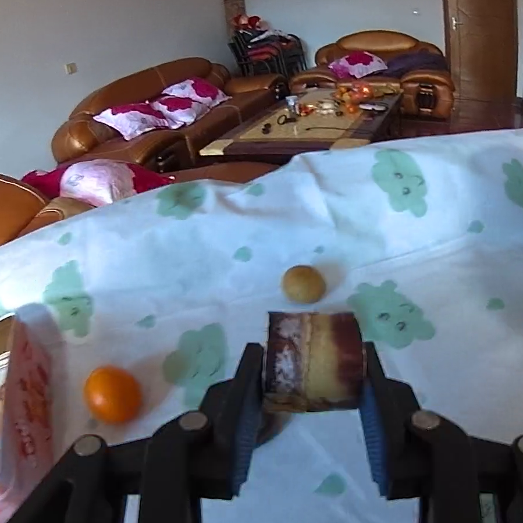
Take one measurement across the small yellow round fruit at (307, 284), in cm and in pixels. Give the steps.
Physical size ~ 3.0 cm
Endpoints: (281, 284), (325, 284)
Size in pixels = 325 - 281 = 44 px
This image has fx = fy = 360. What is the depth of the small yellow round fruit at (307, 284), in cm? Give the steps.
Distance from the camera = focal length * physical size / size in pixels = 360 * 3.0 / 44 = 24.5 cm
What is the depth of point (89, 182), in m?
1.103
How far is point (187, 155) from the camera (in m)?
2.127
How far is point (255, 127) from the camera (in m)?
1.781
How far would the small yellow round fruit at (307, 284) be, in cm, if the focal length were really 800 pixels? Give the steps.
Distance from the camera = focal length * physical size / size in pixels = 800 * 3.0 / 44 = 54.5 cm
